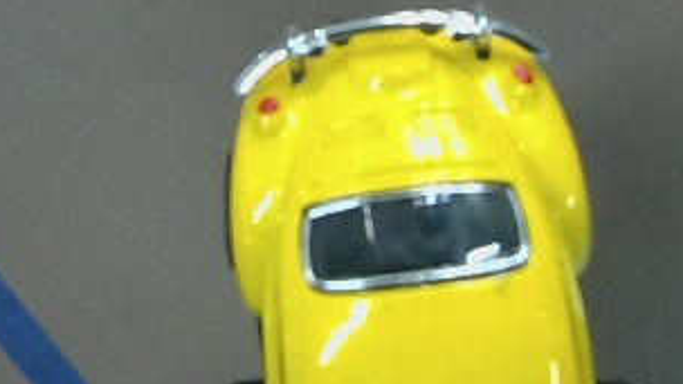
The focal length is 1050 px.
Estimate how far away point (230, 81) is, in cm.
22.1
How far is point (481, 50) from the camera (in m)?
0.143
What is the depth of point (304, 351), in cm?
12.6
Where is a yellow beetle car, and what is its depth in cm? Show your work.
Location: (410, 189)
Edge pixels: (257, 314), (580, 303)
Size in pixels = sqrt((580 - 257)**2 + (314 - 303)**2) = 323 px
True size ~ 4.0 cm
Depth = focal length * true size / size in pixels = 1050 * 4.0 / 323 = 13.0 cm
